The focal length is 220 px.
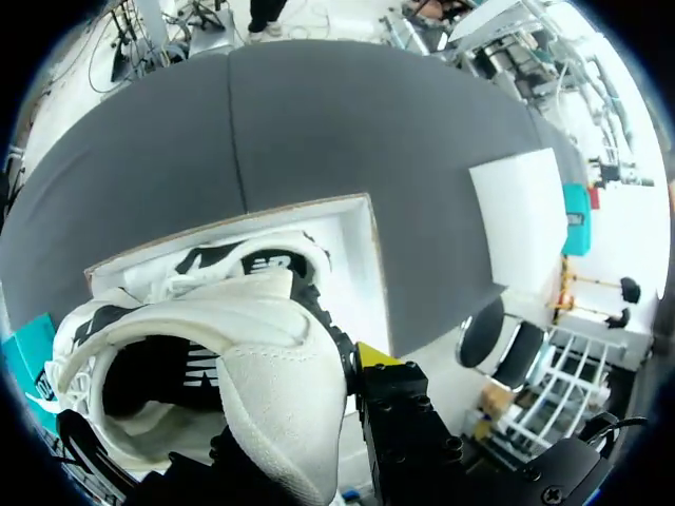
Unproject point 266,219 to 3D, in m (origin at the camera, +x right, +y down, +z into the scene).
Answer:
(-0.078, -0.042, 0.227)

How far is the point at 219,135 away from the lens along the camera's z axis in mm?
264

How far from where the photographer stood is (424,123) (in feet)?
1.234

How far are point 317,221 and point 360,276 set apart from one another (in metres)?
0.100

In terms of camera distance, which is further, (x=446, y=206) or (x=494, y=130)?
(x=494, y=130)

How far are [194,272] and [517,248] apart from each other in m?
0.598

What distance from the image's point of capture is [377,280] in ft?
0.846

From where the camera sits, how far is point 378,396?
0.241 ft

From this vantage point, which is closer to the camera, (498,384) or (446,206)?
(446,206)

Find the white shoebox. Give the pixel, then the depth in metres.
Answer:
[359, 265], 0.290 metres

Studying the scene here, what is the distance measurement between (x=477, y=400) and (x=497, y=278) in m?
2.472

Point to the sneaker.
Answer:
(265, 359)

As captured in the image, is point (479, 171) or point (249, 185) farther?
point (479, 171)

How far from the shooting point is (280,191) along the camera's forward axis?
0.305 m

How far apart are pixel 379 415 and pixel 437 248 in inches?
15.55

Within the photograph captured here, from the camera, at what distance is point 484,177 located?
409 millimetres

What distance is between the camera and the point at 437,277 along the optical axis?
0.415 m

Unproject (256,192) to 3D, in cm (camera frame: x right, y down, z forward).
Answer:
(-11.9, -9.6, 29.5)

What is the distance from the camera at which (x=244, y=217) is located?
205 millimetres
